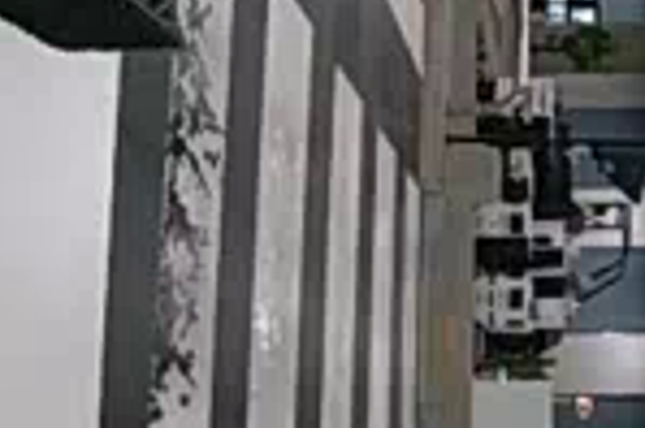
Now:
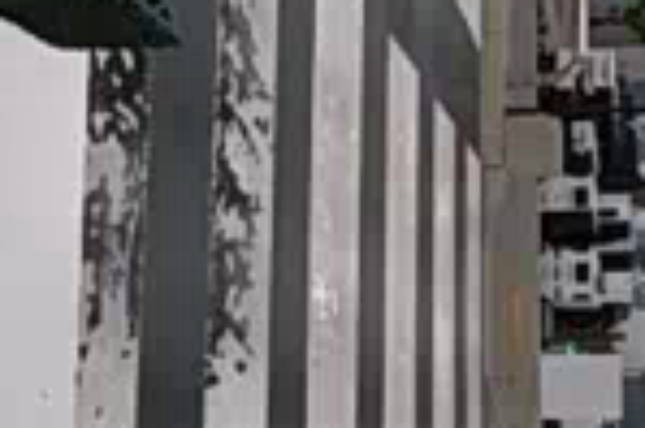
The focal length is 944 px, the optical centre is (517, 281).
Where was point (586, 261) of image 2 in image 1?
[520, 287]
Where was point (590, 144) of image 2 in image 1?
[527, 172]
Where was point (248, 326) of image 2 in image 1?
[193, 358]
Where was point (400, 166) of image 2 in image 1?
[343, 195]
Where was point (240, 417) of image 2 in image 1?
out of view
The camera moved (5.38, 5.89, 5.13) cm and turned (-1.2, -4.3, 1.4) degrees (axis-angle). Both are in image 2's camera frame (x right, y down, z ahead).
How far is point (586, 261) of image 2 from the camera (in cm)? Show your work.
Same point in image 1: (520, 287)
Lens distortion: small
With the camera's turn undone = (520, 287) rotated by (1.2, 4.3, -1.4) degrees = (591, 266)
Shift in x = 591 - 586 = 5 px, too small to triangulate
Depth ≈ 937.0 cm
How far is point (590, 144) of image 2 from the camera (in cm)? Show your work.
Same point in image 1: (527, 172)
Lens distortion: small
With the camera's turn undone = (527, 172) rotated by (1.2, 4.3, -1.4) degrees = (595, 150)
Shift in y = 150 - 144 = 6 px, too small to triangulate
Depth ≈ 941.4 cm
